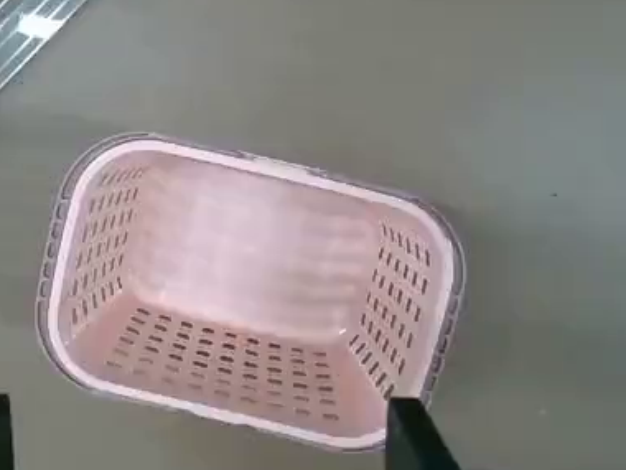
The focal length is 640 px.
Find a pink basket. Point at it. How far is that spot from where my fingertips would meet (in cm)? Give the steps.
Where the fingertips would meet: at (202, 406), depth ≈ 15.6 cm
Pink basket: at (246, 289), depth ≈ 63.7 cm
Ahead = object depth − fingertip depth = 63.7 − 15.6 = 48.1 cm
Right of the fingertips ≈ 1.8 cm
Down from the fingertips ≈ 3.9 cm
Straight-line distance = √(ahead² + right² + down²) = √(48.1² + 1.8² + 3.9²) = 48.3 cm
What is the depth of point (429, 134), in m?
0.621
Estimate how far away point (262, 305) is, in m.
0.639
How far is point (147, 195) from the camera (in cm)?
62.1
